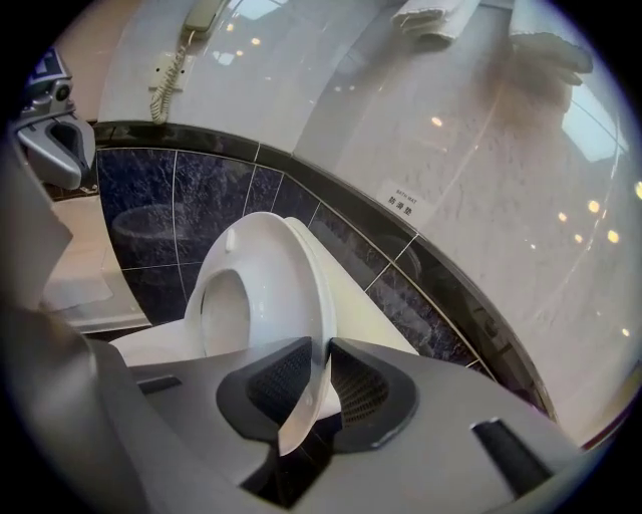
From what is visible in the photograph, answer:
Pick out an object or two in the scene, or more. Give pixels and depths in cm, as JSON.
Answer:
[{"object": "toilet seat", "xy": [281, 270], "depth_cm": 13.2}]

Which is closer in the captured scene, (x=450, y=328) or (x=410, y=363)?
(x=410, y=363)

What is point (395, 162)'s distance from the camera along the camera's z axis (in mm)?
229

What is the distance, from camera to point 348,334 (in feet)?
0.700

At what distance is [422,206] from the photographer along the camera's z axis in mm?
211

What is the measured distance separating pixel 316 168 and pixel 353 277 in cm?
29.9

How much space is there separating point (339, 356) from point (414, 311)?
211 millimetres

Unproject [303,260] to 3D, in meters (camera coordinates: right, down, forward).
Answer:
(-0.015, -0.001, 0.124)

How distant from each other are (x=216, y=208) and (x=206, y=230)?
91 mm

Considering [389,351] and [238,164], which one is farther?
[238,164]

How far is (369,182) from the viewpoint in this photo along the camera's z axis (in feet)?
0.889

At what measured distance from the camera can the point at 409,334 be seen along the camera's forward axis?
0.240m

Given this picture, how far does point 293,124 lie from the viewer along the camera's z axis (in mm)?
368

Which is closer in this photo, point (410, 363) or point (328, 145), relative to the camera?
point (410, 363)

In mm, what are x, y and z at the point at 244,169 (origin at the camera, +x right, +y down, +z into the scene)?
(-238, -284, 392)

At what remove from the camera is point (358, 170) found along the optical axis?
0.931ft

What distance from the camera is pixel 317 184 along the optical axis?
0.369 meters

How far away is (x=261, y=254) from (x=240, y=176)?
0.412m
